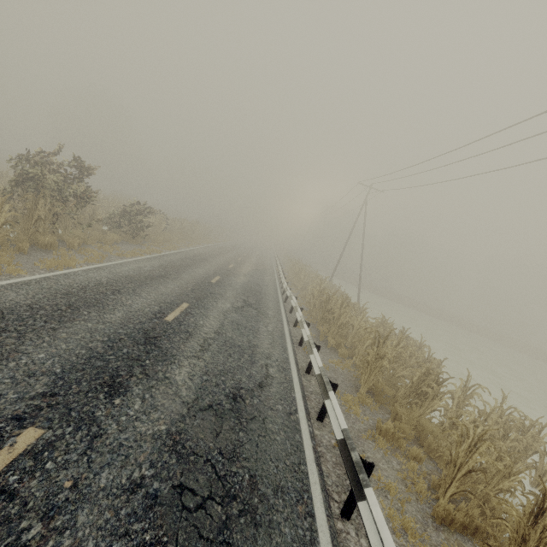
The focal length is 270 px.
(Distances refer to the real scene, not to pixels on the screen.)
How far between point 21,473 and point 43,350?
2291 millimetres

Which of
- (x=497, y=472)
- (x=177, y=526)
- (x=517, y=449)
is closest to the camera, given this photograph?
(x=177, y=526)

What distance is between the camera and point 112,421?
3646 millimetres

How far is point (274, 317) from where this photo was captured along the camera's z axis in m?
11.5

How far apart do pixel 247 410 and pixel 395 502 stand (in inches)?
110

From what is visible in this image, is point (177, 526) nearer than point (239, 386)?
Yes

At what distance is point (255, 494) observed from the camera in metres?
3.46

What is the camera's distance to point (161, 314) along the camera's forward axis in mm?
7430

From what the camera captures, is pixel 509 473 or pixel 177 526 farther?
pixel 509 473

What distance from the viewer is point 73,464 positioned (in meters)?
2.96

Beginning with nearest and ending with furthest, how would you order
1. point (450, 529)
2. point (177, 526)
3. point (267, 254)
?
point (177, 526), point (450, 529), point (267, 254)

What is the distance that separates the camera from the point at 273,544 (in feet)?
9.81

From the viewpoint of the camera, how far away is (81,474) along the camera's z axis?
289 cm

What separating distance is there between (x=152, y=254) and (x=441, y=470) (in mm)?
15006

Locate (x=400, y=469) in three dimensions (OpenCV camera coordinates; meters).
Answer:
(2.45, 3.79, 5.29)

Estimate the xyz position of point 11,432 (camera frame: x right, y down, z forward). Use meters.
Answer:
(-2.91, 1.77, 3.03)

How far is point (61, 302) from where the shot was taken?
621 cm

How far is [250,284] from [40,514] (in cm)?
1371

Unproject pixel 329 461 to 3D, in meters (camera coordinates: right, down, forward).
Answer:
(0.97, 3.28, 4.75)
